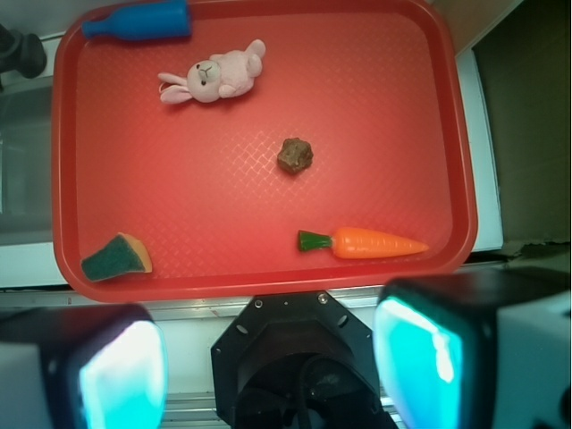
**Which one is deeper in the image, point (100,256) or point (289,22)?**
It would be point (289,22).

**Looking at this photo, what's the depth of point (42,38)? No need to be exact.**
30 centimetres or so.

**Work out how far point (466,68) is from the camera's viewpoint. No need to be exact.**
30 centimetres, roughly.

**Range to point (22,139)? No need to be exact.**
Roughly 29 centimetres from the viewpoint.

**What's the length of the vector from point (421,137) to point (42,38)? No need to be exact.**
About 43 centimetres, straight-line.

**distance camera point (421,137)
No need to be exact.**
About 30 centimetres.

